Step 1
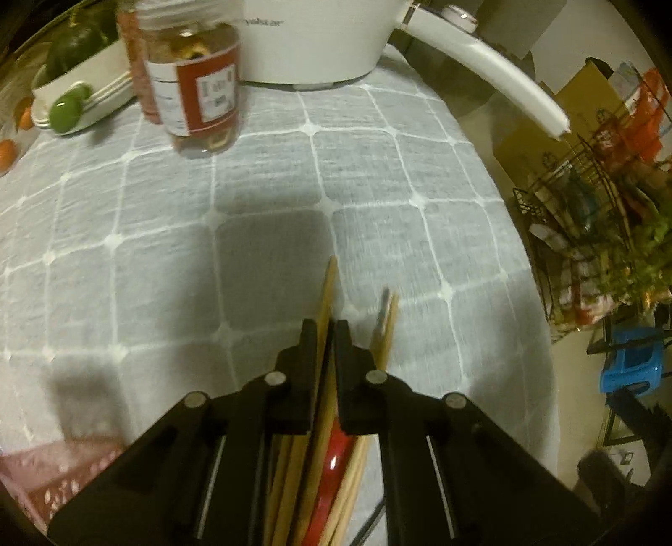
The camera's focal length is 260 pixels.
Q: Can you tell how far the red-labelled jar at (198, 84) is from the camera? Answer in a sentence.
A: The z-distance from the camera to the red-labelled jar at (198, 84) is 10.0 cm.
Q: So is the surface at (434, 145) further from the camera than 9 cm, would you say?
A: Yes
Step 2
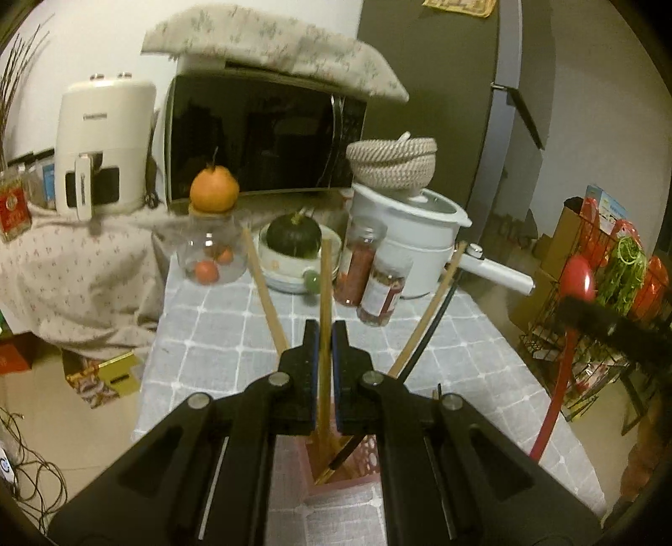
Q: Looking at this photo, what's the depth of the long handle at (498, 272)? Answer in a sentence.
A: Relative to the camera, the long handle at (498, 272) sits at a depth of 42.9 cm.
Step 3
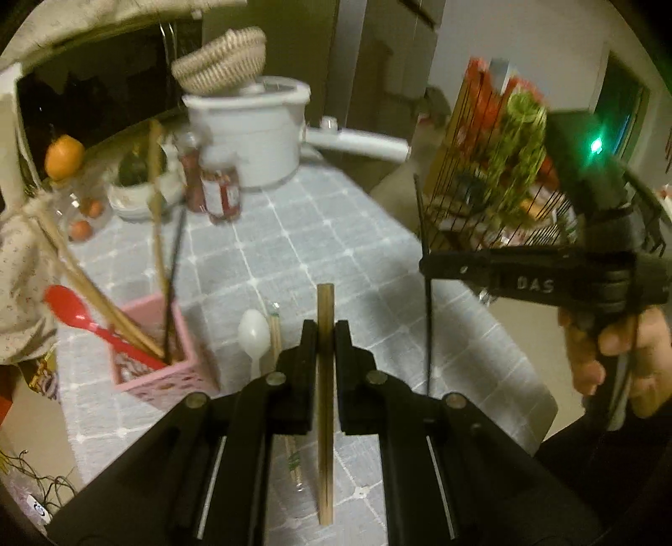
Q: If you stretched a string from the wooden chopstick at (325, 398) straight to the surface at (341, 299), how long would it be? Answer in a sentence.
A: The vector from the wooden chopstick at (325, 398) to the surface at (341, 299) has a length of 21.7 cm.
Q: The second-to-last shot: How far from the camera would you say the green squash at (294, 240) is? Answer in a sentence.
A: The photo places the green squash at (294, 240) at a depth of 42.3 cm.
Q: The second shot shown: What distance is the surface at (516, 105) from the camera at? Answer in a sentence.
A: The camera sees the surface at (516, 105) at a depth of 42.5 cm.
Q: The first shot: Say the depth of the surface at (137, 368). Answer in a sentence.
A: The surface at (137, 368) appears at a camera distance of 10.9 cm.
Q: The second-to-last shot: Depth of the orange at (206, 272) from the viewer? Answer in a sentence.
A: The orange at (206, 272) sits 40.7 cm from the camera.
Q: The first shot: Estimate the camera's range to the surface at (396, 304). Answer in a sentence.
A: The surface at (396, 304) appears at a camera distance of 15.4 cm.
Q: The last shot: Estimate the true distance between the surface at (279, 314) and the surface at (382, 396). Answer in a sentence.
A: Taking depth into account, the surface at (279, 314) and the surface at (382, 396) are 24.1 cm apart.
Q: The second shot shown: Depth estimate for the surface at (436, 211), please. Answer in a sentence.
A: From where the picture was taken, the surface at (436, 211) is about 43.3 cm away.
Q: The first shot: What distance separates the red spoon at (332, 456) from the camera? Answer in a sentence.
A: Relative to the camera, the red spoon at (332, 456) sits at a depth of 11.3 cm.
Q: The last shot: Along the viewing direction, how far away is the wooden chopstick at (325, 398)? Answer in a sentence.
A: The wooden chopstick at (325, 398) is at a depth of 10.9 cm.
